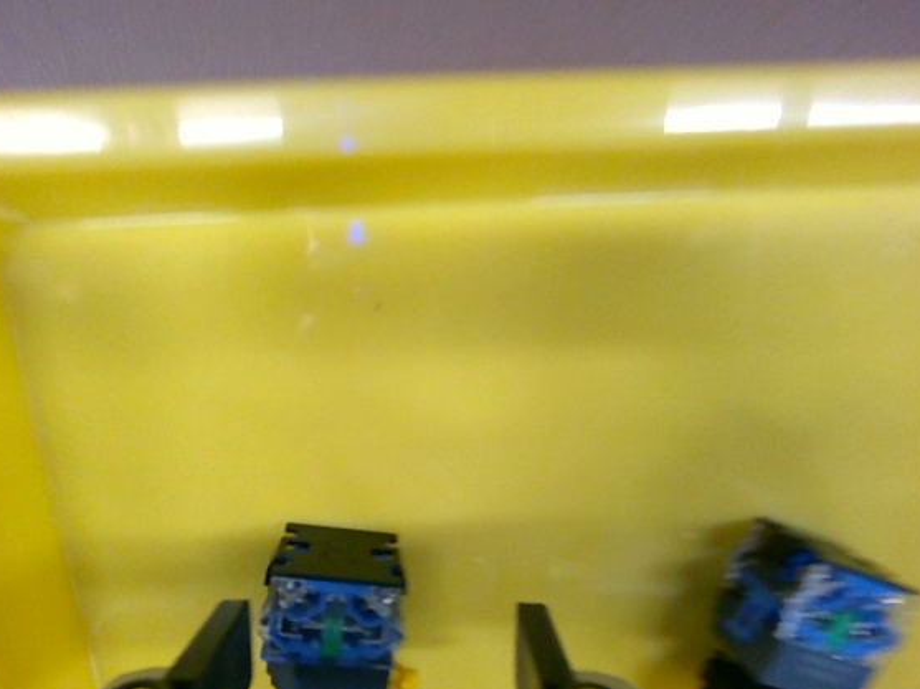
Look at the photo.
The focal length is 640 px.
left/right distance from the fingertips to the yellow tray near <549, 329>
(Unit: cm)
Something like 4.4 cm right.
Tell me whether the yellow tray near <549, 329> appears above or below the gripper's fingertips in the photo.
In the photo, the yellow tray near <549, 329> is above the gripper's fingertips.
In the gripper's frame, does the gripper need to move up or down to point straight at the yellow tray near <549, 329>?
Move up.
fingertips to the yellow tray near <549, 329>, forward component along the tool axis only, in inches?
The yellow tray near <549, 329> is 0.8 in ahead.
